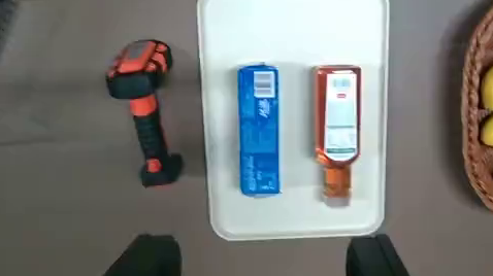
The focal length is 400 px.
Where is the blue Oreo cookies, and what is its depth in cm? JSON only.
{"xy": [259, 127], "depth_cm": 53.0}
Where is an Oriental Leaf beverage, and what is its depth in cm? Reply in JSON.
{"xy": [336, 131], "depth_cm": 53.1}
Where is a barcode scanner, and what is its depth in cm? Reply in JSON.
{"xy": [144, 106], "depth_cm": 49.1}
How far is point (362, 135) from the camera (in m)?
0.596
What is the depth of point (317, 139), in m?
0.549
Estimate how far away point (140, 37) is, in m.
0.556
